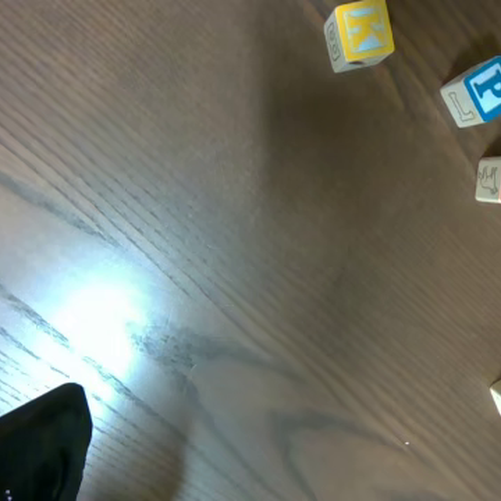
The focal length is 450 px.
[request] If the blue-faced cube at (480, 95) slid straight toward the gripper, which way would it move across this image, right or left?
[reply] left
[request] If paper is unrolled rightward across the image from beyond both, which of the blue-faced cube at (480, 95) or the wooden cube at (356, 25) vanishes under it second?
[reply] the blue-faced cube
